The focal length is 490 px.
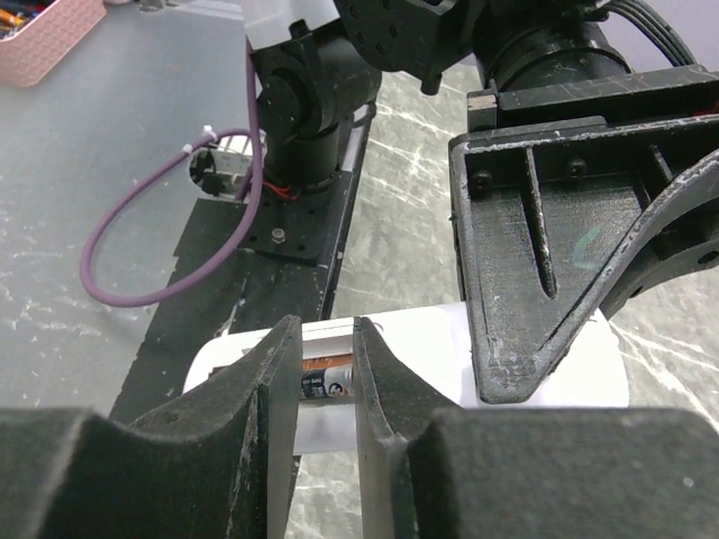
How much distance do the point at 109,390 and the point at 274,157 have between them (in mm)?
214

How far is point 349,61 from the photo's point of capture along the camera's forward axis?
33.4 centimetres

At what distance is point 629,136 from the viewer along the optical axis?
15.2 cm

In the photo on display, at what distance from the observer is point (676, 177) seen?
0.144 metres

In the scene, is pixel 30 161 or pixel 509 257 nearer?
pixel 509 257

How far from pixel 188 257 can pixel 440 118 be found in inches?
12.28

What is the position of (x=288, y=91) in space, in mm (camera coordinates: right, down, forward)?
(-49, -122, 330)

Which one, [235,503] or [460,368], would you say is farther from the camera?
[460,368]

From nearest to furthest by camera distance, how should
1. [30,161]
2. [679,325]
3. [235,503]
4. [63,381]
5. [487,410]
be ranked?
[487,410] < [235,503] < [63,381] < [679,325] < [30,161]

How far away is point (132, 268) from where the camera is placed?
0.374 meters

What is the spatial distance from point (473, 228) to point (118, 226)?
1.099ft

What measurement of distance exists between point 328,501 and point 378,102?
408 millimetres

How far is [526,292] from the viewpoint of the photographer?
14.4 centimetres

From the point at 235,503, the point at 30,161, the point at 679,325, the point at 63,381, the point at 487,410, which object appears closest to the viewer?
the point at 487,410

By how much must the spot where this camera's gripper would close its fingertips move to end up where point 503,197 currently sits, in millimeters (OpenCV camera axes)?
(59, -42, 15)

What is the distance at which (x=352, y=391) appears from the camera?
15.9 cm

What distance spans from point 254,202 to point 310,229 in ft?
0.275

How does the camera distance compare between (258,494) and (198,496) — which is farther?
(258,494)

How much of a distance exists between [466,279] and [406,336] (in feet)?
0.097

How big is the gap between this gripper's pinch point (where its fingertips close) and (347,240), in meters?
0.273

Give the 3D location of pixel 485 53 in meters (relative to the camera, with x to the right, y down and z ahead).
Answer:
(0.060, -0.103, 0.232)

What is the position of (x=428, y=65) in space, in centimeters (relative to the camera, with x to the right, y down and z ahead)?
(3.5, -10.2, 24.5)

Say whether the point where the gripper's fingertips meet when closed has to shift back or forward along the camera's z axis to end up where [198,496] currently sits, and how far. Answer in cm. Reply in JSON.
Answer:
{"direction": "back", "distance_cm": 9.7}

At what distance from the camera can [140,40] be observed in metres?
0.558

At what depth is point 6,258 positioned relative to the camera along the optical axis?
367mm

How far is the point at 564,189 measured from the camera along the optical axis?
0.530ft

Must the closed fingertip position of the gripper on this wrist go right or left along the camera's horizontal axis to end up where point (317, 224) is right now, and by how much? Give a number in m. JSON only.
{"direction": "left", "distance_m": 0.025}
